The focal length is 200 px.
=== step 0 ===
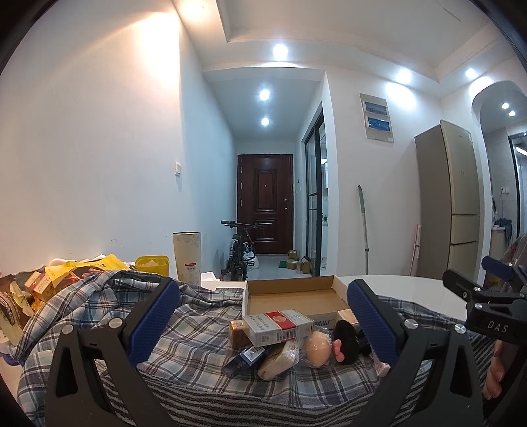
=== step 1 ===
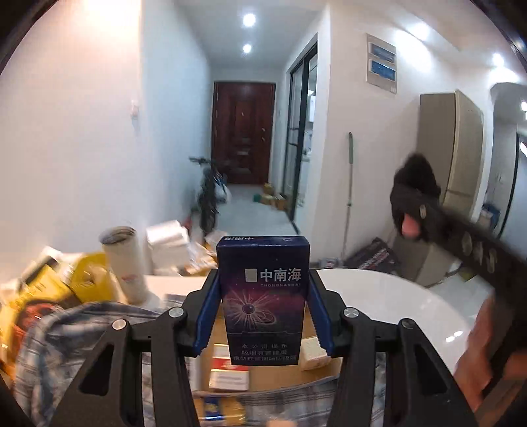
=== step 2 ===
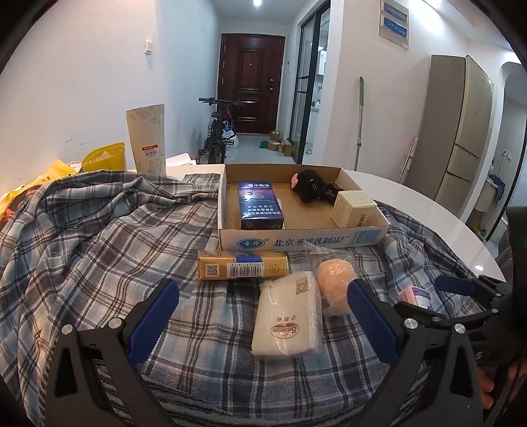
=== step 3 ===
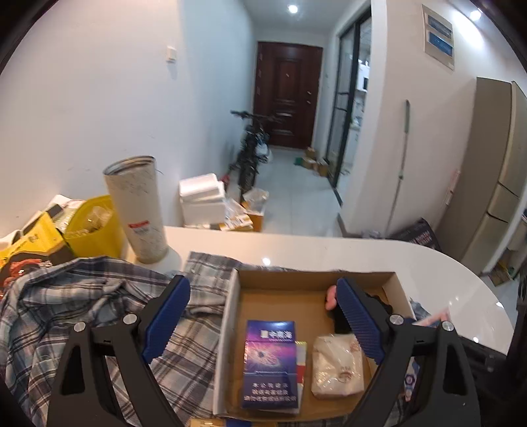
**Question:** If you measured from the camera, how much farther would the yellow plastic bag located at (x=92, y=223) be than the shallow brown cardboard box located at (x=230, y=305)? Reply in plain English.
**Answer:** The yellow plastic bag located at (x=92, y=223) is more remote from the camera than the shallow brown cardboard box located at (x=230, y=305) by 2.2 inches.

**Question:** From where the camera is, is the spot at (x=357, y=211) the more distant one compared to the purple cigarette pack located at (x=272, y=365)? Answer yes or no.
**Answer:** Yes

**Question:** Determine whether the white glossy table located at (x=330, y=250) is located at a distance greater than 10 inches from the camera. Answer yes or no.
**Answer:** Yes

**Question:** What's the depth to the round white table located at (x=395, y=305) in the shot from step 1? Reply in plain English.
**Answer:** The scene depth at the round white table located at (x=395, y=305) in the shot from step 1 is 16.4 inches.

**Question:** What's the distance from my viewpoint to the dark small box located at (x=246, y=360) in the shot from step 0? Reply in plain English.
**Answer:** In camera coordinates, the dark small box located at (x=246, y=360) in the shot from step 0 has a depth of 7.6 inches.

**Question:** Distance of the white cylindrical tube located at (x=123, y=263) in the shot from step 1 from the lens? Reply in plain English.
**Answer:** The z-distance from the camera to the white cylindrical tube located at (x=123, y=263) in the shot from step 1 is 12.7 inches.

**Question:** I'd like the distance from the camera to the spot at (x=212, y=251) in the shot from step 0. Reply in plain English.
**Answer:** Along the camera's viewing axis, the spot at (x=212, y=251) in the shot from step 0 is 95.0 inches out.

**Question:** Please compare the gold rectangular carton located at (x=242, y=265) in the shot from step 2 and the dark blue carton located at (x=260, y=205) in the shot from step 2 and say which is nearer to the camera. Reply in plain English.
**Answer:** Weighing the gold rectangular carton located at (x=242, y=265) in the shot from step 2 against the dark blue carton located at (x=260, y=205) in the shot from step 2 for camera distance, the nearer is the gold rectangular carton.

